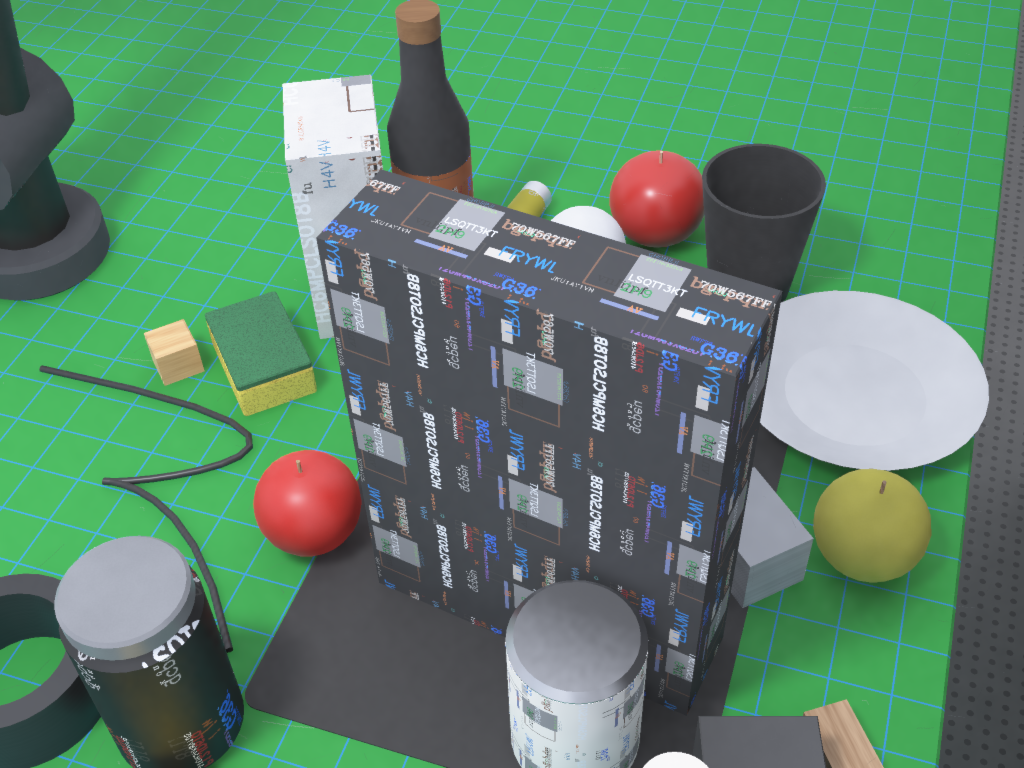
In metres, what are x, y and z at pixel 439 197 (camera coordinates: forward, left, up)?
(0.618, 0.036, 0.091)

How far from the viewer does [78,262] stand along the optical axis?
3.297ft

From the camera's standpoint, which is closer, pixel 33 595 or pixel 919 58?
pixel 33 595

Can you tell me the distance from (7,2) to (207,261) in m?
0.251

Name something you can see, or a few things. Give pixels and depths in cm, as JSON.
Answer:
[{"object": "cube", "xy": [174, 352], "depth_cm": 92.0}]

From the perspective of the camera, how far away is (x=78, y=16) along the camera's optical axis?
131.0 centimetres

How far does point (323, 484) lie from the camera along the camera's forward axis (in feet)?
2.589

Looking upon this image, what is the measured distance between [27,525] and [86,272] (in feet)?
0.817

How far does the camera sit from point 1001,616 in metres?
1.792

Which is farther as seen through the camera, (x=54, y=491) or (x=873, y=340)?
(x=873, y=340)

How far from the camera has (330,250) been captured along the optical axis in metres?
0.602

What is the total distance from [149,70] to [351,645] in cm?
70.3

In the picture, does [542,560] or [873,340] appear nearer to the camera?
[542,560]

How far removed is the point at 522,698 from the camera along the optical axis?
2.137ft

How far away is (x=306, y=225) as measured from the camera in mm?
887

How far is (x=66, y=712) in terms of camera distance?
71.8cm

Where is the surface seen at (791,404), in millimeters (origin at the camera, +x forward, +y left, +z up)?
(900, -200, -15)

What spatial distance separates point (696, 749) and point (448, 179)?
1.452ft
